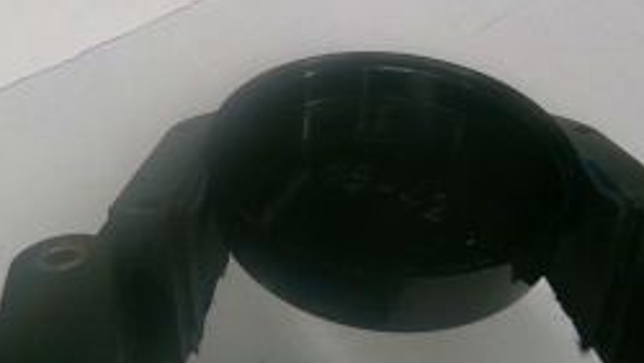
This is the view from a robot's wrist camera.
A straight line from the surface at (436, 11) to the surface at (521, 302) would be twelve centimetres long.
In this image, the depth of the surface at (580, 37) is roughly twenty-two centimetres.
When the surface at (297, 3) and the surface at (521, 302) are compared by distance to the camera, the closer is the surface at (521, 302).
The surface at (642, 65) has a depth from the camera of twenty-two centimetres.
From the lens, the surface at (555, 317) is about sixteen centimetres away.
